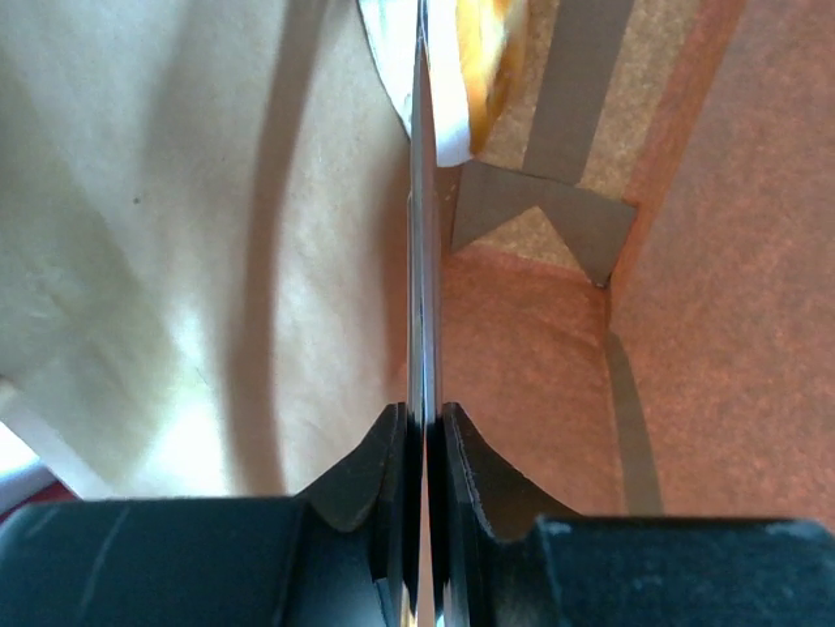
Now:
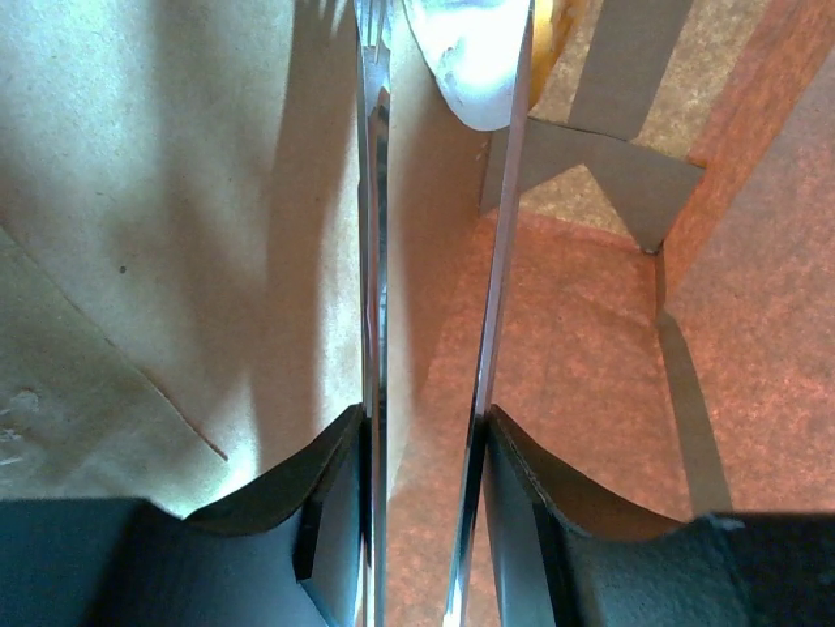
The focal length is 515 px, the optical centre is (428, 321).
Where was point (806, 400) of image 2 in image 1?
[716, 388]
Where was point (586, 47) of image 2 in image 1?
[533, 108]
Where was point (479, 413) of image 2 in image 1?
on the gripper
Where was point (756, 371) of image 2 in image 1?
[679, 371]
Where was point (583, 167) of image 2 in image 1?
[538, 209]
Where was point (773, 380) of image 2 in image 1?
[692, 376]
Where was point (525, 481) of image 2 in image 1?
on the gripper
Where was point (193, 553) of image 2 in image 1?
on the gripper
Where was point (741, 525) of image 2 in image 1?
on the gripper
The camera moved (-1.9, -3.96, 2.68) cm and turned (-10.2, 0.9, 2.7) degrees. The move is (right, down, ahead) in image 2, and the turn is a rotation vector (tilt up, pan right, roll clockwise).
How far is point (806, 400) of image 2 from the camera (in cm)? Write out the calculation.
In image 1: (716, 388)
Lens distortion: small
With the camera's turn undone = (716, 388) rotated by (10.2, -0.9, -2.7) degrees = (705, 283)
Shift in y = 283 - 400 = -117 px
Pixels from centre = 283 - 321 = -38 px
Depth = (focal length × move down - pixels from centre × move ahead) / shift = (515 × (-3.96) - (-38) × 2.68) / (-117) = (-2039.4 - (-101.84)) / (-117) = -1937.56 / (-117) = 16.6 cm
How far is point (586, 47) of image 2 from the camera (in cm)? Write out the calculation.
In image 1: (533, 108)
Lens distortion: small
With the camera's turn undone = (533, 108) rotated by (10.2, -0.9, -2.7) degrees = (521, -14)
Shift in x = 521 - 586 = -65 px
Pixels from centre = 521 - 428 = 93 px
Depth = (focal length × move right - pixels from centre × move ahead) / shift = (515 × (-1.9) - 93 × 2.68) / (-65) = (-978.5 - 249.24) / (-65) = -1227.74 / (-65) = 18.9 cm
